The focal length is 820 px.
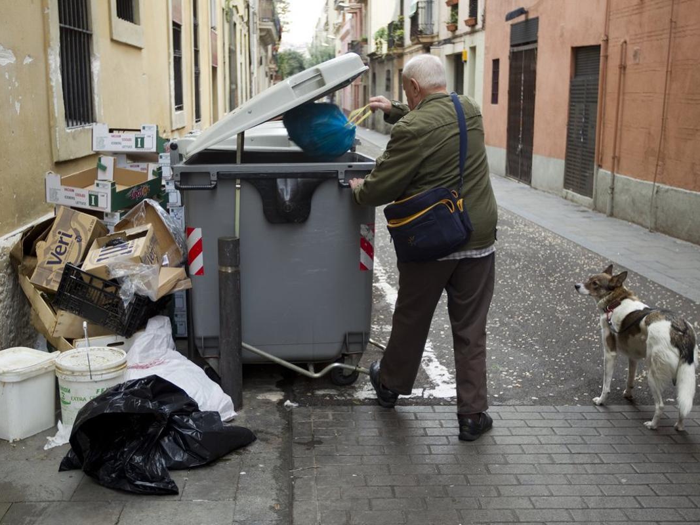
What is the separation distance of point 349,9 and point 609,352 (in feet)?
180

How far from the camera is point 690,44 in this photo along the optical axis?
33.3 feet

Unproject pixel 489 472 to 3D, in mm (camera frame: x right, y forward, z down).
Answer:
(673, 3949, 1012)

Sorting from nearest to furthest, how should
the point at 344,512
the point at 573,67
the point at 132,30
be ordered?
1. the point at 344,512
2. the point at 132,30
3. the point at 573,67

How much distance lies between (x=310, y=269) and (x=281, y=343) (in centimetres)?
49

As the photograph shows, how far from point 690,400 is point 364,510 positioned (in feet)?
6.01

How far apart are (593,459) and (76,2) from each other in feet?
17.8

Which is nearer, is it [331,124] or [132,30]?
[331,124]

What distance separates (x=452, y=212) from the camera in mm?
4058

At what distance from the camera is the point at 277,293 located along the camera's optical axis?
189 inches

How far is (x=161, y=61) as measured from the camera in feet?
35.3

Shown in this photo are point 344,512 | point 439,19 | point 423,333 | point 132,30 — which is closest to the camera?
point 344,512

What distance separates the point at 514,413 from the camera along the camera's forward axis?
15.6 ft

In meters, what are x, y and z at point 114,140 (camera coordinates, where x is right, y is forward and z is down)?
(-1.67, 5.80, -0.86)

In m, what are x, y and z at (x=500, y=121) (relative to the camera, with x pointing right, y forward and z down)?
(3.55, 19.33, -3.32)

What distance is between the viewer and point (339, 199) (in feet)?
15.6

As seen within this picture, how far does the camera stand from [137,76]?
906cm

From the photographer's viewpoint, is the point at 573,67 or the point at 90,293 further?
the point at 573,67

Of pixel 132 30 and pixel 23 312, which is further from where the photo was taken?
pixel 132 30

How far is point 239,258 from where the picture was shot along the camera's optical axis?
4.51 m

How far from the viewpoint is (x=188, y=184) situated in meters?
4.59

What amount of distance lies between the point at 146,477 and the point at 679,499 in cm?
239

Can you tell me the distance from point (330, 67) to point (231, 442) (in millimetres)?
2112
